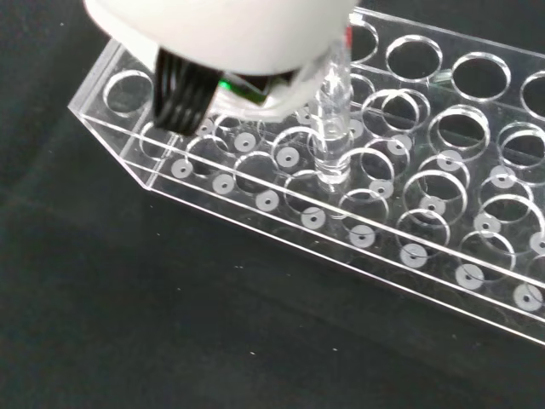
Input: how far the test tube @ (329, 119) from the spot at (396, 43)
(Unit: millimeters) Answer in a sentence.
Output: A string stretched from the test tube @ (329, 119) to the spot at (396, 43) would measure 37 mm.
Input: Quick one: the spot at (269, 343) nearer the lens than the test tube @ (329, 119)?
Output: no
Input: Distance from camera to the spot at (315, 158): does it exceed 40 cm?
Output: no
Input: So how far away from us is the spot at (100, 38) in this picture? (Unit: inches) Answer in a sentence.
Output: Looking through the camera, the spot at (100, 38) is about 12.0 in away.
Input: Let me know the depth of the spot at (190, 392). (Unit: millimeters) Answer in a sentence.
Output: The spot at (190, 392) is at a depth of 224 mm.
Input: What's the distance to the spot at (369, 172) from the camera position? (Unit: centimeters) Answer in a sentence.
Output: Seen from the camera, the spot at (369, 172) lies at a depth of 24.6 cm.
